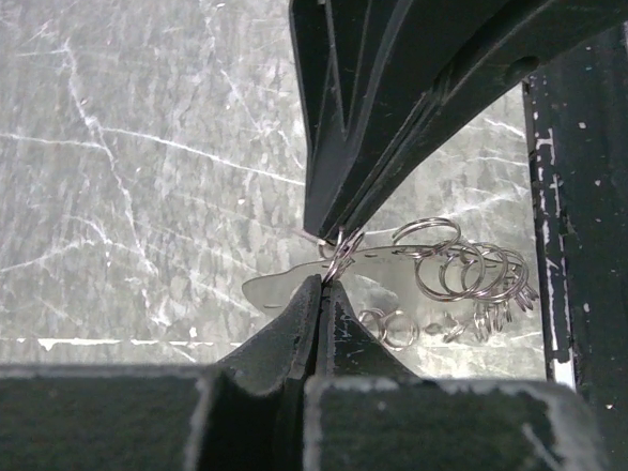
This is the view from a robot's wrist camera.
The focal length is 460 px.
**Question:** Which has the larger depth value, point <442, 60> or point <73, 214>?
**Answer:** point <73, 214>

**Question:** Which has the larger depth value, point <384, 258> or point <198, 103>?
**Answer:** point <198, 103>

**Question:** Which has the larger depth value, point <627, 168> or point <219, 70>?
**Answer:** point <219, 70>

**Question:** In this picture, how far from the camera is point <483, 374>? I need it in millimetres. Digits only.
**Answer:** 272

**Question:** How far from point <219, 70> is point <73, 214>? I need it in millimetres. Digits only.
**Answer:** 205

